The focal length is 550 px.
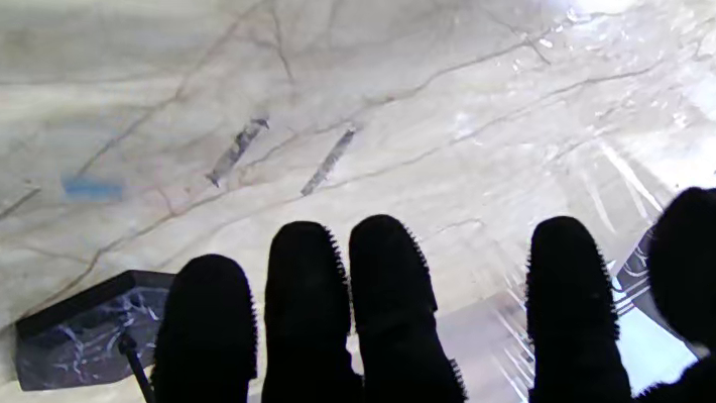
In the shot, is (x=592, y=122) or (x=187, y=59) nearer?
(x=187, y=59)

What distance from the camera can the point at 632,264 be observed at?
41.38 inches

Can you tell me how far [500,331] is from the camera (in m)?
0.804

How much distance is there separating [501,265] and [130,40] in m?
0.502

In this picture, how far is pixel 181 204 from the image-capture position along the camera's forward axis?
0.257 meters

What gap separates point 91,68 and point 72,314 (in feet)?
0.430

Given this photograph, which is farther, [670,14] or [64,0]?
[670,14]

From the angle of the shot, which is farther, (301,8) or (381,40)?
(381,40)

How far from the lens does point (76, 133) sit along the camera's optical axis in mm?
203

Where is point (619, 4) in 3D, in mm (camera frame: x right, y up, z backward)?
(149, 112, -299)

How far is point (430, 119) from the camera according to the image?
30.0 centimetres

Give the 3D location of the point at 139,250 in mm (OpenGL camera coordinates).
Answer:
(-98, -23, -270)

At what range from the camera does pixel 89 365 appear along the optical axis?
0.297 metres

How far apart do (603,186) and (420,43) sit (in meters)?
0.408

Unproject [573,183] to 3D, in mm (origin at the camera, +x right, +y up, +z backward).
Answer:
(209, 18, -511)

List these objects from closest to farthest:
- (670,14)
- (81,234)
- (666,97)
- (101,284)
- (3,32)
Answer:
(3,32) < (81,234) < (101,284) < (670,14) < (666,97)

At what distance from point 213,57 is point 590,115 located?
0.301 metres

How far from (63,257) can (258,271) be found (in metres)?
0.112

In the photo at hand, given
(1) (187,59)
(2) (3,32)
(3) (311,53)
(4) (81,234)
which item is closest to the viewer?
(2) (3,32)

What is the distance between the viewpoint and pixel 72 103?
19.3cm

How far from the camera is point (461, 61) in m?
0.271

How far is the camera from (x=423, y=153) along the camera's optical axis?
324mm

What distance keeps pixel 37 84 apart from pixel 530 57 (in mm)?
227
